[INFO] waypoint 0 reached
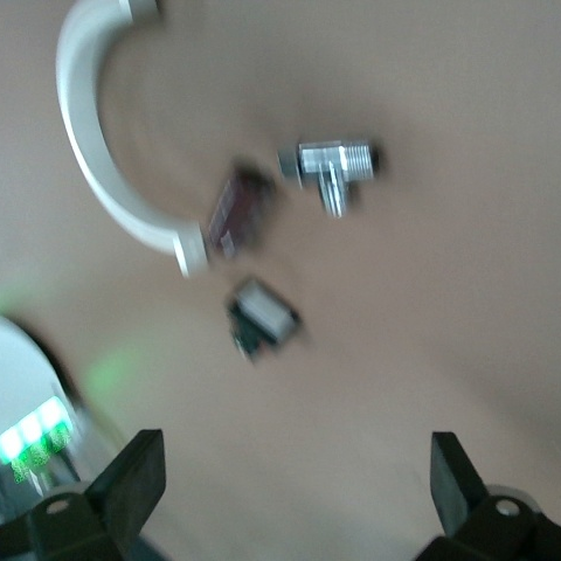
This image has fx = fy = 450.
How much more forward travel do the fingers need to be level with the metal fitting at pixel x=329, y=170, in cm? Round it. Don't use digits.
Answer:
Eleven centimetres
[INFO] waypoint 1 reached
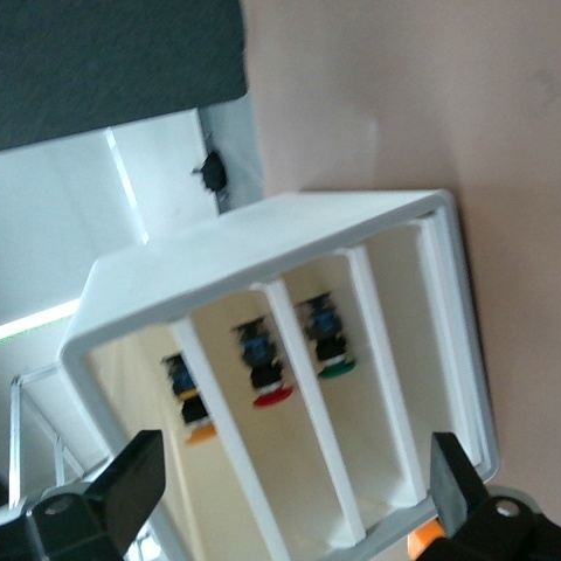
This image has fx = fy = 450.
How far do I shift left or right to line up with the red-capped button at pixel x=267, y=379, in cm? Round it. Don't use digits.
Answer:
Four centimetres to the left
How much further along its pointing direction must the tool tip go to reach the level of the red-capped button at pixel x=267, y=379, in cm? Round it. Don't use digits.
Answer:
Twenty-five centimetres
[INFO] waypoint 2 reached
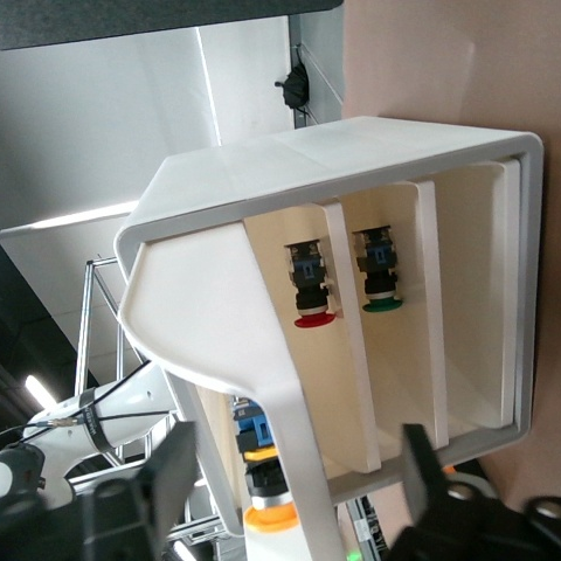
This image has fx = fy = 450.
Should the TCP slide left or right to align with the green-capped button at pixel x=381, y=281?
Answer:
Right
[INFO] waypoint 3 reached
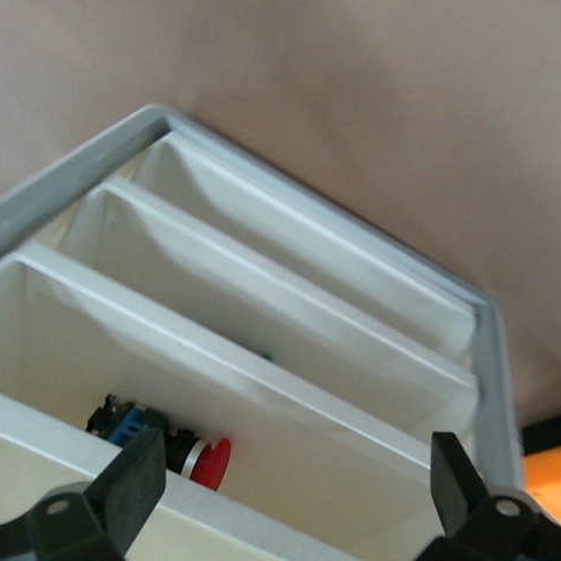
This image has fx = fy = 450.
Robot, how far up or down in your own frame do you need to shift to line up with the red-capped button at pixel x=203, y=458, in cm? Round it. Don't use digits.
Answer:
Four centimetres down
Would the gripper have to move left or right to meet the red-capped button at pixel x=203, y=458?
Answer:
Left
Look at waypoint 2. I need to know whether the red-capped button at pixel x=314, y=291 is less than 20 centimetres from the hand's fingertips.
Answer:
No
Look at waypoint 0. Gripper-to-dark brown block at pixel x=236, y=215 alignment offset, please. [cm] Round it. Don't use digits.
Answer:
Five centimetres to the left, ten centimetres up
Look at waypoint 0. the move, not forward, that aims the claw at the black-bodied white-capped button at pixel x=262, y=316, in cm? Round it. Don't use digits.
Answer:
Four centimetres to the left, three centimetres up
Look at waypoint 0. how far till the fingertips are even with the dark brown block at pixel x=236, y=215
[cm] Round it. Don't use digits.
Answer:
Fifteen centimetres
